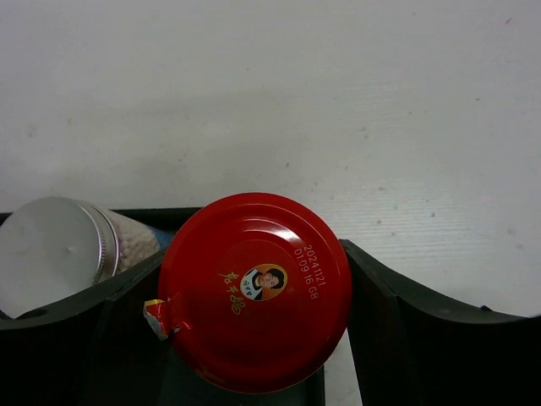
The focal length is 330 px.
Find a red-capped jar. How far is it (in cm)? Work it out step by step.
Location: (256, 277)
Edge pixels: (228, 197), (285, 386)
Size in pixels = √((285 − 228)² + (386 − 197)²) = 197 px
True size ≈ 6.3 cm
Distance = focal length × true size / size in pixels = 330 × 6.3 / 197 = 10.6 cm
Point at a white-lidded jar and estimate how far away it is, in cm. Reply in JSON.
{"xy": [62, 244], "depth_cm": 14.8}
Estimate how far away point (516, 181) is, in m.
0.28
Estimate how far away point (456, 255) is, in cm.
26.9
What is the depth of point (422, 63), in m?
0.31
